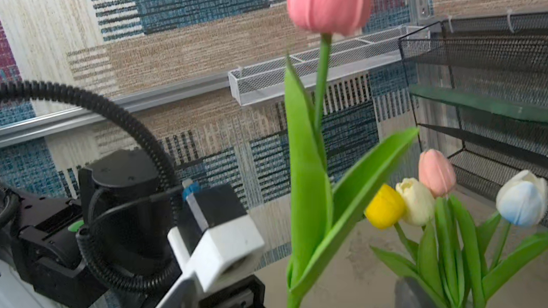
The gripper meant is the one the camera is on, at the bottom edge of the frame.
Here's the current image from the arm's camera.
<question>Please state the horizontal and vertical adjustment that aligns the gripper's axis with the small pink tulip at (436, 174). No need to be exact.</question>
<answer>right by 13 cm, down by 11 cm</answer>
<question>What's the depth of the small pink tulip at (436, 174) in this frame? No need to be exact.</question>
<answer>32 cm</answer>
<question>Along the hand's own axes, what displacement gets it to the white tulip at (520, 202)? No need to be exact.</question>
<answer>right by 18 cm, down by 11 cm, forward by 16 cm</answer>
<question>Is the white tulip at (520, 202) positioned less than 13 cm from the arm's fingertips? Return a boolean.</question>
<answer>false</answer>
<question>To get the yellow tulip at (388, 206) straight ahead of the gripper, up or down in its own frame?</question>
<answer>down</answer>
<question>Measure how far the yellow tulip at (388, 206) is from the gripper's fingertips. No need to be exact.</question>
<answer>23 cm</answer>
